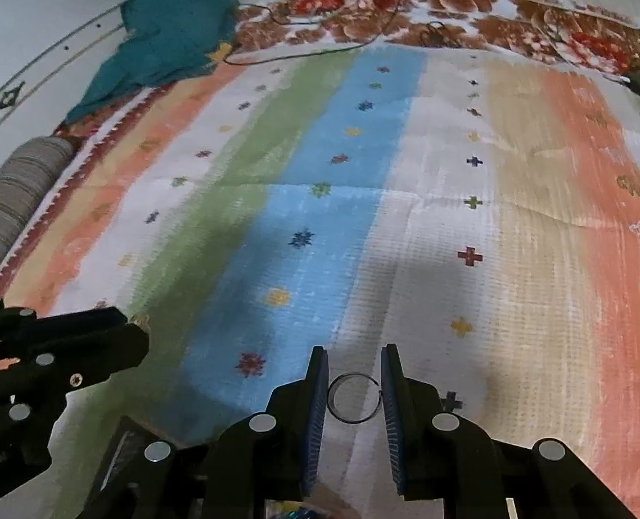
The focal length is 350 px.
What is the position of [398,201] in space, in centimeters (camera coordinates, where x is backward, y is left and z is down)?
(-30.6, -7.0, -5.3)

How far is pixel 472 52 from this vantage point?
505 millimetres

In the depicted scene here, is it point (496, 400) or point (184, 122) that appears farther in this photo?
point (184, 122)

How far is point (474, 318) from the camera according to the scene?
0.23 meters

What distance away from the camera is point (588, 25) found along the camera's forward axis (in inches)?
18.37

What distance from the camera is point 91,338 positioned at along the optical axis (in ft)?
0.34

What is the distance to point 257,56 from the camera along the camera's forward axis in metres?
0.64

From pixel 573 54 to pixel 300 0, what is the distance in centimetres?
70.0

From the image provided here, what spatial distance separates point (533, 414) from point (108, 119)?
0.89 m

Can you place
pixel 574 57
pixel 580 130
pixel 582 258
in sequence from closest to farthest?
pixel 582 258 < pixel 580 130 < pixel 574 57

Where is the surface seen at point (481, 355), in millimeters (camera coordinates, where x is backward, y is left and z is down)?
(-208, -108, 65)

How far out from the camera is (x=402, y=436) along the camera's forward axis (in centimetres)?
7.4

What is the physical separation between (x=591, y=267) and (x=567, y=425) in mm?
136

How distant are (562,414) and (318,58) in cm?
63.9

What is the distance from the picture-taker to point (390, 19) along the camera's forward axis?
2.064 ft

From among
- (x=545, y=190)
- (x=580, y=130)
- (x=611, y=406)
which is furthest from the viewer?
(x=580, y=130)

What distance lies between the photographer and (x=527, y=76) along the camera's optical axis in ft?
1.42

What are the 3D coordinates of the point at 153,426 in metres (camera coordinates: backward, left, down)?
(-0.221, 0.132, 0.124)

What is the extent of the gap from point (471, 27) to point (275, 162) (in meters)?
0.55

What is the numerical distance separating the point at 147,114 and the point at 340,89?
1.304ft

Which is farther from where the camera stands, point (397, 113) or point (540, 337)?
point (397, 113)

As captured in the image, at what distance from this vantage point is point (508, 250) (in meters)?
0.25

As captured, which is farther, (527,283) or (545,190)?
(545,190)
